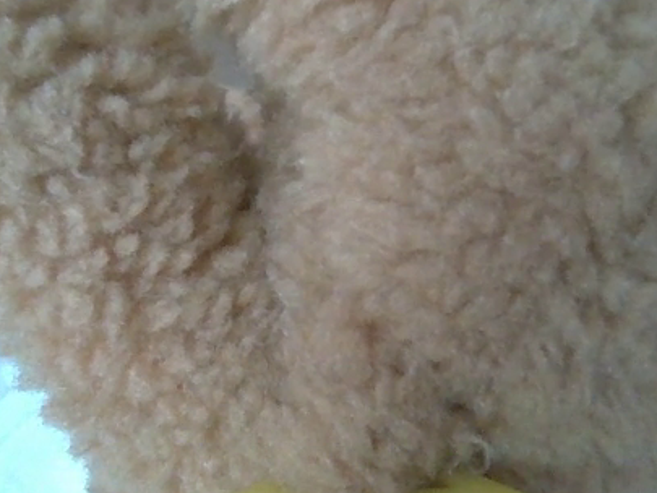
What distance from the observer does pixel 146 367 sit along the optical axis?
0.07 meters

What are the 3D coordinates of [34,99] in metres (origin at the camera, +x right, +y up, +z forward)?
(-0.030, 0.015, 0.067)

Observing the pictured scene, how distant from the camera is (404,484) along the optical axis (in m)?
0.07

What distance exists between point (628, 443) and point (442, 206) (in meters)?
0.04

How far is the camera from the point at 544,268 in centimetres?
7.3

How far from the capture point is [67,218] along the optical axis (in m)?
0.07

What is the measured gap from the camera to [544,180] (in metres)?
0.07

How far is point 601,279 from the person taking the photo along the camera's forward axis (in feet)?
0.24

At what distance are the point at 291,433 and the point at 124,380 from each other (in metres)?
0.02

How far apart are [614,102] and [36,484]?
411mm

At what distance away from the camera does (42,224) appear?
7.0 cm

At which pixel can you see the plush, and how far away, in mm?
(404, 171), 70 mm

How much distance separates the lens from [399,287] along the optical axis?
0.233ft

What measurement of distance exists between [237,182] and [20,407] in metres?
0.39

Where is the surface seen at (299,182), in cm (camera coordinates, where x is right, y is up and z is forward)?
(-0.3, 0.7, 7.3)
